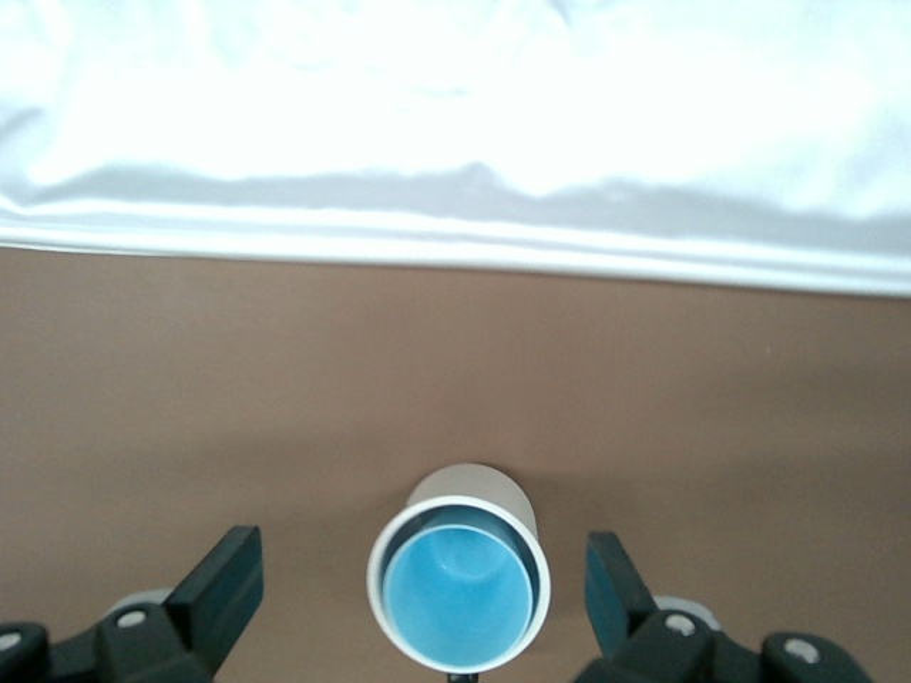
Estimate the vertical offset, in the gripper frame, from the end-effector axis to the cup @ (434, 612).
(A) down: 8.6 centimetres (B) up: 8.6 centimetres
(A)
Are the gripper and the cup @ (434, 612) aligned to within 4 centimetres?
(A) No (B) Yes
(A)
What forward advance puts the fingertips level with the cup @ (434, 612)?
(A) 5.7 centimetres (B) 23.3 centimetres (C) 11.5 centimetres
(C)
